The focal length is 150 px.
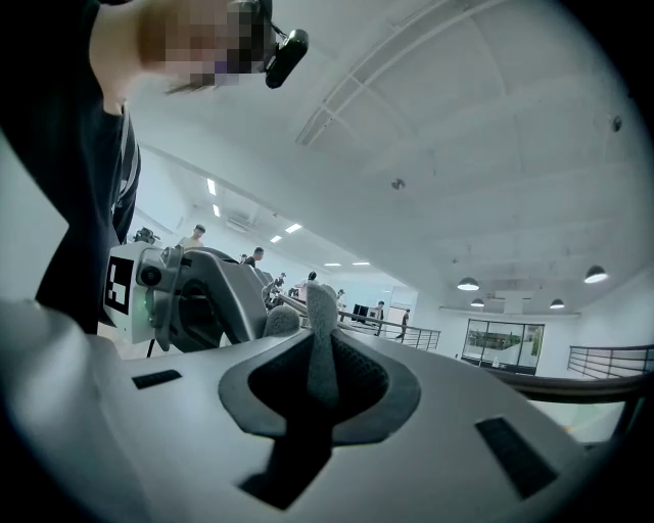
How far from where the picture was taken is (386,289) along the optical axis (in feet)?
17.945

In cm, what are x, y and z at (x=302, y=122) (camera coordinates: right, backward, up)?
(-28.8, -187.4, 198.8)

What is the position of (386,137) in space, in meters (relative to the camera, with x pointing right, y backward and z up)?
(1.009, -1.977, 1.853)

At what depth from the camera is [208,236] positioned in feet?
17.749

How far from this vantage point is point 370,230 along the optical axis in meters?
3.174

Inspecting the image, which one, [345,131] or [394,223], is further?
[394,223]

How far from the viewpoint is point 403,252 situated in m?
3.754

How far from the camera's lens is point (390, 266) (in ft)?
11.667

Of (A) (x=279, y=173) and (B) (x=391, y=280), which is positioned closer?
(A) (x=279, y=173)

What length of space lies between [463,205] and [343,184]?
2582 millimetres

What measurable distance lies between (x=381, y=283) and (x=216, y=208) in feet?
23.436

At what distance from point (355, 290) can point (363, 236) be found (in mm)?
3784

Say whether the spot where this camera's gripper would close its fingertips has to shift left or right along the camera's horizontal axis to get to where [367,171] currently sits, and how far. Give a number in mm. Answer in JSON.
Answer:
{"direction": "right", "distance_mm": 883}

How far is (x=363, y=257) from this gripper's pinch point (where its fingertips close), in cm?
316.7

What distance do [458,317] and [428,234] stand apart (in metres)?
4.663

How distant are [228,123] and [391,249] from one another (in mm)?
4103

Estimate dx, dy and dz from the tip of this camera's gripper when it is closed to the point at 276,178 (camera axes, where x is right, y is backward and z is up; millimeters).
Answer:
(-699, -2080, 1242)

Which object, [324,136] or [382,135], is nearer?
[382,135]

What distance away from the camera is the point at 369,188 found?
311.6cm

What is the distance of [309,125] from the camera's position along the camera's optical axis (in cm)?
188.9

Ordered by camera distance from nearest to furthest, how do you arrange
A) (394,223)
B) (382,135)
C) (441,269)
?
(382,135) → (394,223) → (441,269)

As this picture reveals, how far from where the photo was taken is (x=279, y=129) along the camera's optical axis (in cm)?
210.5

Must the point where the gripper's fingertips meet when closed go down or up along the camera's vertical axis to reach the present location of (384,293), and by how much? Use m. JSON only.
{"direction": "down", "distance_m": 1.375}

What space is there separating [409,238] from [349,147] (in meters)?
2.791

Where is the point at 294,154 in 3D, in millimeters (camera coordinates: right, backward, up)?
(-462, -2309, 1690)

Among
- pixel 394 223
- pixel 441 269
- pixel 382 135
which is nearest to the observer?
pixel 382 135

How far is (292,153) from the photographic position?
228.9cm
